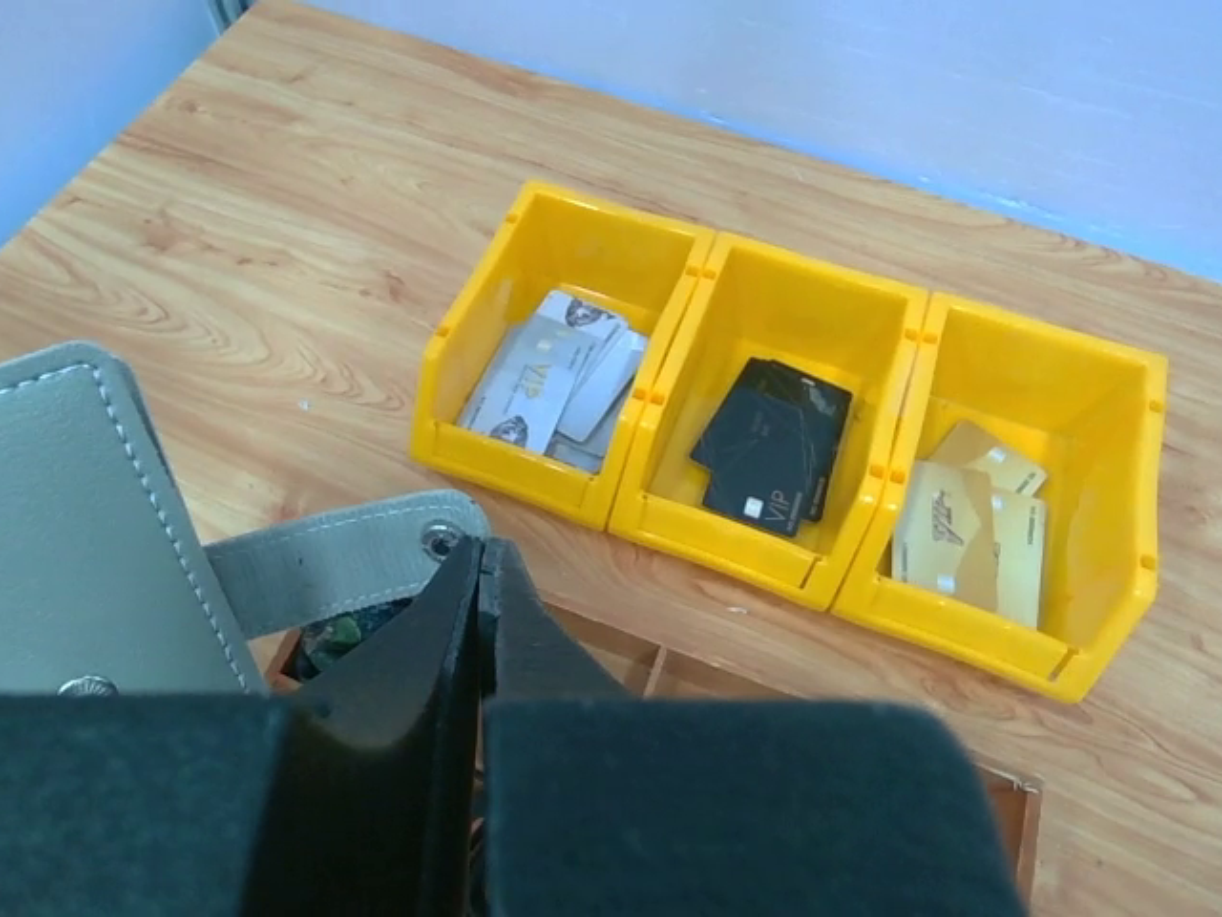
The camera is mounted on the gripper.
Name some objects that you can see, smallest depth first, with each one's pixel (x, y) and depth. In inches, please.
1. gold card: [944, 537]; 17.6 in
2. gold card: [1020, 522]; 17.7 in
3. yellow plastic bin: [1089, 409]; 17.9 in
4. black card: [770, 447]; 18.7 in
5. gold card: [967, 446]; 18.8 in
6. yellow plastic bin: [858, 331]; 18.8 in
7. white card: [527, 390]; 19.6 in
8. white card: [610, 375]; 19.8 in
9. yellow plastic bin: [640, 266]; 20.1 in
10. white card: [560, 306]; 20.9 in

